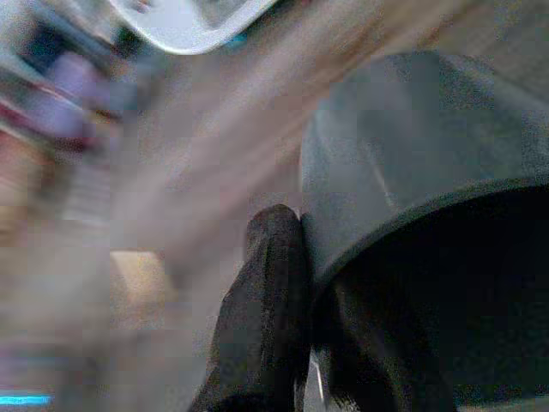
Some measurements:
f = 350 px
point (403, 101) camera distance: 7 cm
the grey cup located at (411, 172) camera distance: 6 cm
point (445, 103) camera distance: 7 cm
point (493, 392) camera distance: 7 cm
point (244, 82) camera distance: 34 cm
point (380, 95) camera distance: 8 cm
